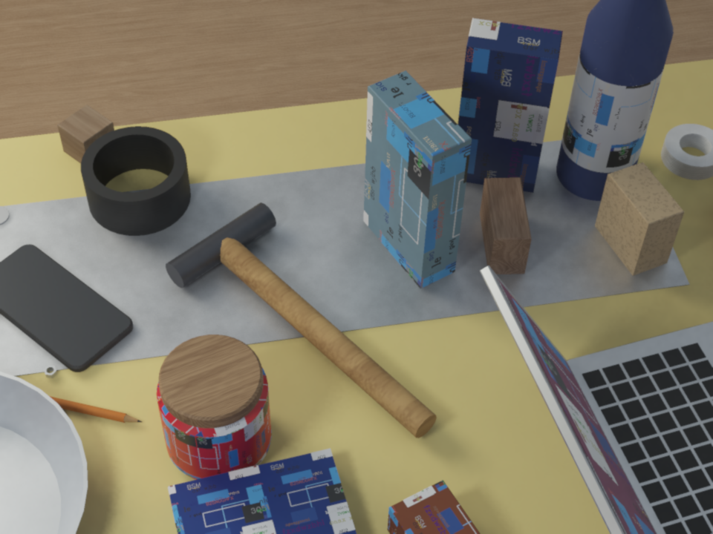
Check whether the spot at <40, 1> lies at a greater depth than the spot at <140, 397>.
Yes
Check whether the spot at <351, 164> lies at a greater depth than the spot at <639, 479>.
Yes
Check whether the spot at <689, 200> lies at a greater depth than the spot at <622, 462>.
Yes
Judge whether the hammer at pixel <297, 312> lies more than 60 inches away from the camera.
No
what is distance of the box at pixel <638, 218> to the camera
43.0 inches
How far off is the spot at <466, 83> from whoever took this picture?
43.7 inches
